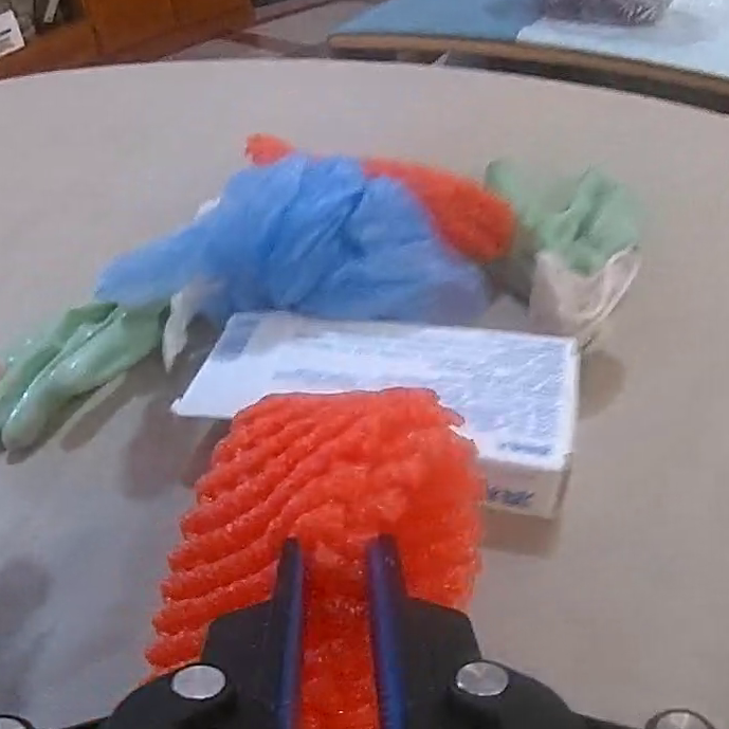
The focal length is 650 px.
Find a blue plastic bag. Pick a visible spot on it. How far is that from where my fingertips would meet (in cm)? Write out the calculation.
Where the fingertips would meet: at (342, 570), depth ≈ 12.9 cm
Blue plastic bag: at (303, 234), depth ≈ 21.5 cm
Forward = object depth − fingertip depth = 21.5 − 12.9 = 8.6 cm
Right of the fingertips ≈ -1.3 cm
Down from the fingertips ≈ -8.9 cm
Total distance = √(forward² + right² + down²) = √(8.6² + (-1.3)² + (-8.9)²) = 12.4 cm
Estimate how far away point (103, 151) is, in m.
0.479
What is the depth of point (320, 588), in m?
0.116
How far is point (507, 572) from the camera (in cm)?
18.8
